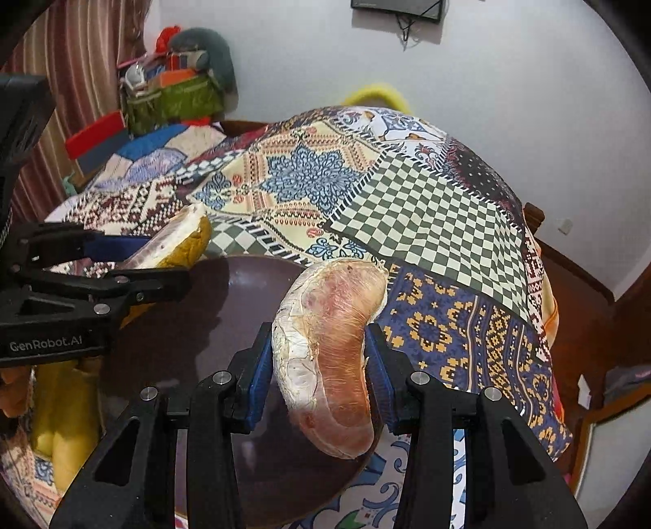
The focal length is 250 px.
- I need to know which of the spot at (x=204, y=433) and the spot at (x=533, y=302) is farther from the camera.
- the spot at (x=533, y=302)
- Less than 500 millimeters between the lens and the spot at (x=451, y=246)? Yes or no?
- yes
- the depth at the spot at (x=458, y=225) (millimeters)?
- about 291 millimeters
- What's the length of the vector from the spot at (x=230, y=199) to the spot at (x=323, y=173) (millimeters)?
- about 126 millimeters
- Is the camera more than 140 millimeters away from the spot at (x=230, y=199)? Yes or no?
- yes
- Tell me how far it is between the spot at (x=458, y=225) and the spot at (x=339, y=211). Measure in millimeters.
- about 159 millimeters
